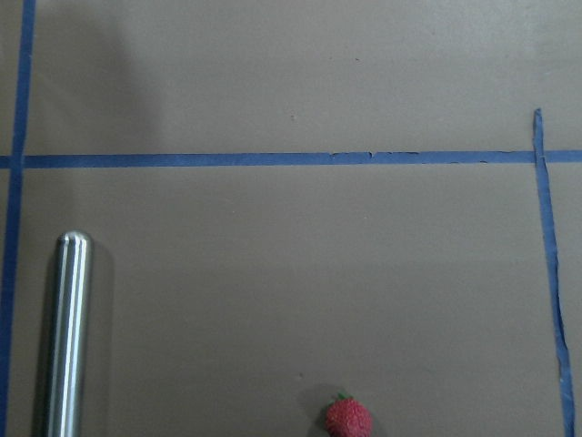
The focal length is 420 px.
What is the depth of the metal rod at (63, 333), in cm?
26.7
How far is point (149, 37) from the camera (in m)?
0.329
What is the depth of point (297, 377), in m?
0.300
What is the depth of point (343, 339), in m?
0.305
